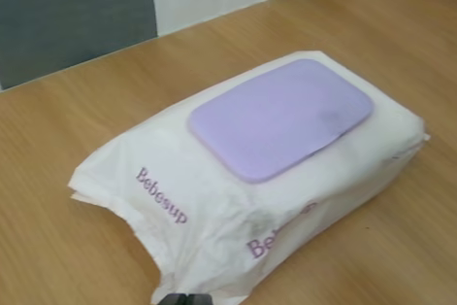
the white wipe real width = 0.119 metres
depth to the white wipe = 0.203 metres
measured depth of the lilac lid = 0.231 metres
